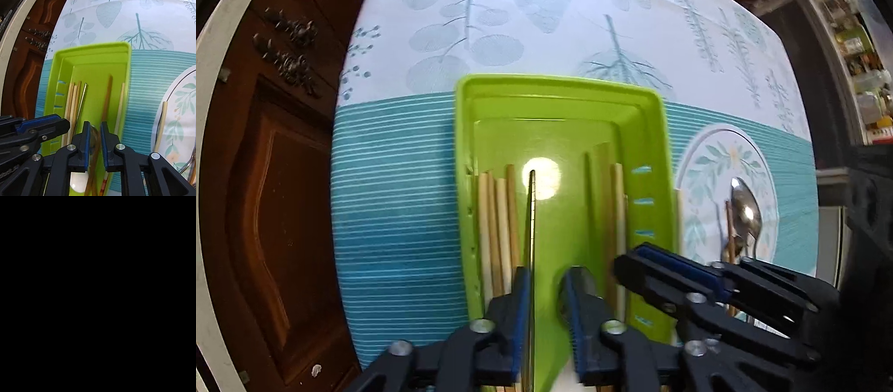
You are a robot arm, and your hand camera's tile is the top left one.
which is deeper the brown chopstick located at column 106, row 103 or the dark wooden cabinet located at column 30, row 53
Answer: The more distant is the dark wooden cabinet.
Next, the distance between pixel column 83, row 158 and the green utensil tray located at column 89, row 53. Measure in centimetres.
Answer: Roughly 13.1cm.
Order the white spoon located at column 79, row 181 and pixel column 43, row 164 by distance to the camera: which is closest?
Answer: Pixel column 43, row 164 is closest.
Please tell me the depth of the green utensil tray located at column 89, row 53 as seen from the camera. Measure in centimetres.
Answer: About 15.1cm from the camera.
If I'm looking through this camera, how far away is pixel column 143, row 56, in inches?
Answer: Depth: 5.9in.
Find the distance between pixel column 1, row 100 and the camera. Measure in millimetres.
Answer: That's 229mm.
